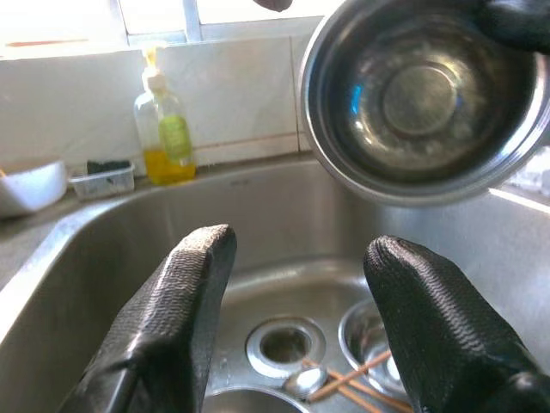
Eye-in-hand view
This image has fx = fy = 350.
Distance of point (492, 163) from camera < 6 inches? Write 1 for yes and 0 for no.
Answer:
0
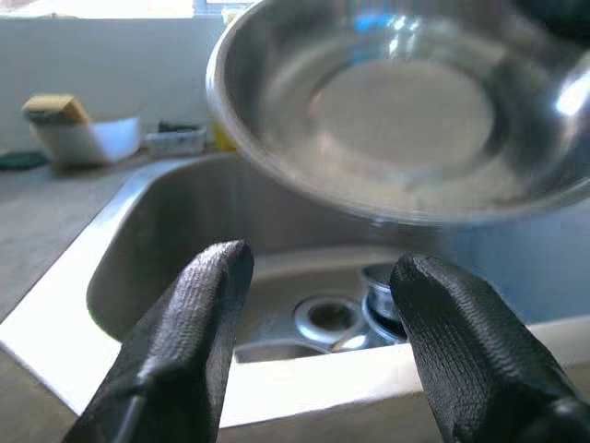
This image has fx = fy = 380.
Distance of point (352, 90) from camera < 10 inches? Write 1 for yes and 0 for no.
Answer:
1
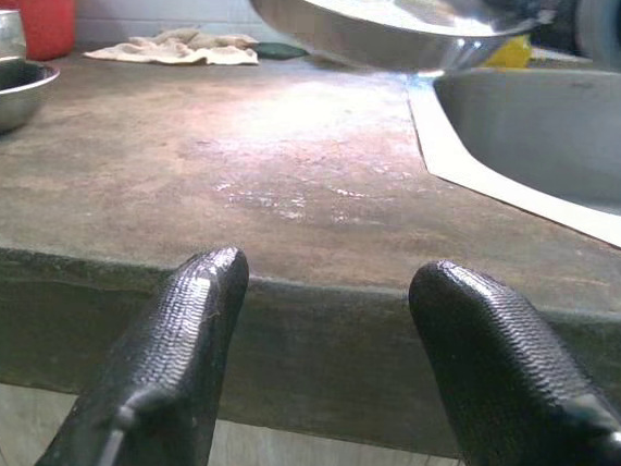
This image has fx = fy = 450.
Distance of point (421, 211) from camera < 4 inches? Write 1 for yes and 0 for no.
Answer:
0
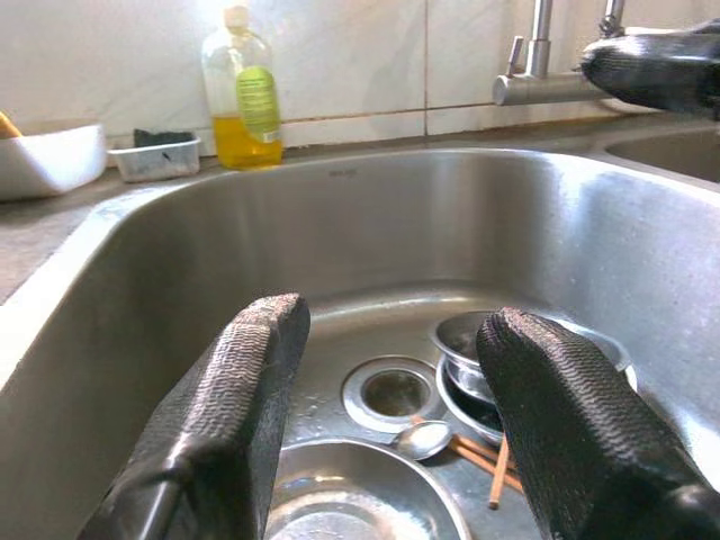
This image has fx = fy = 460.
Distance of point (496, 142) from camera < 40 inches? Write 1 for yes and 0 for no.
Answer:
1
